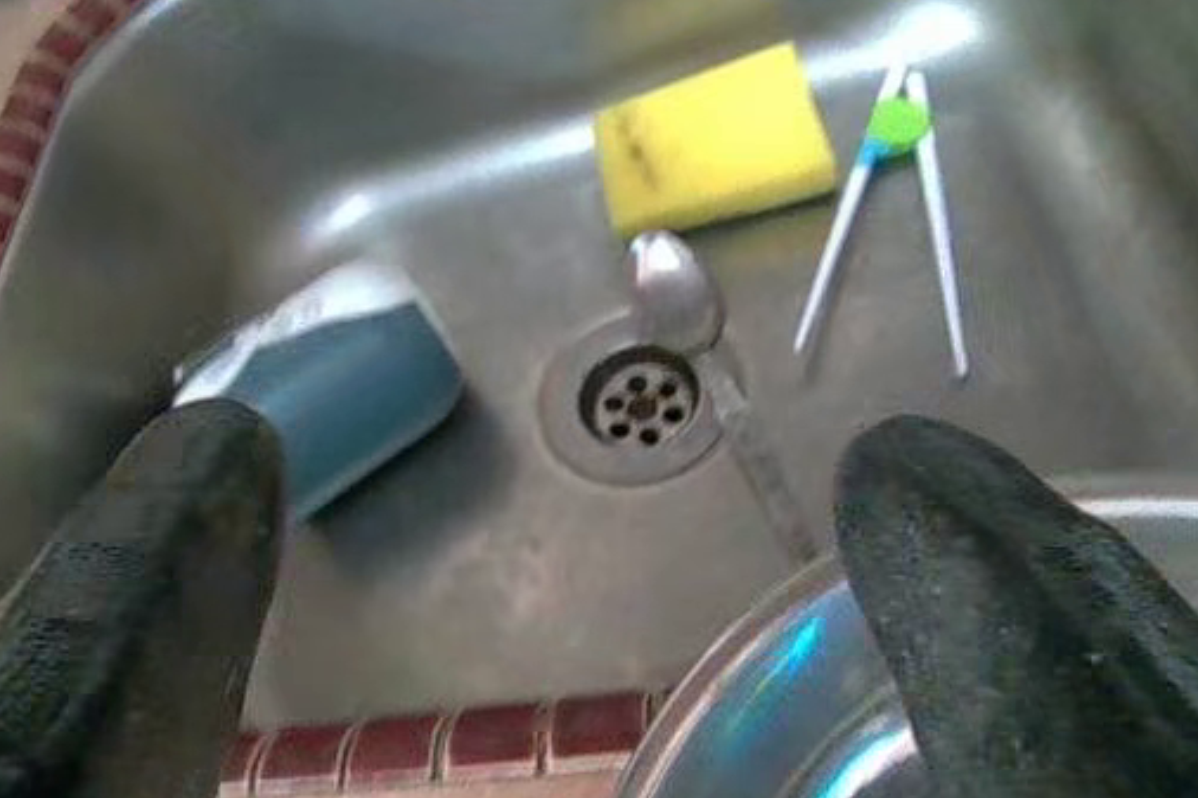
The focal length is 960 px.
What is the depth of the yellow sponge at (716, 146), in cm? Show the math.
Real size ≈ 9.1 cm
Edge pixels: (603, 184), (817, 113)
Size in pixels = √((817 − 603)² + (184 − 113)²) = 225 px
Distance = focal length × real size ÷ size in pixels = 960 × 9.1 ÷ 225 = 38.8 cm
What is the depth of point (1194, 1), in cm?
28.0
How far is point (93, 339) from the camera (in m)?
0.36
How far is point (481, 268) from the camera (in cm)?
44.2
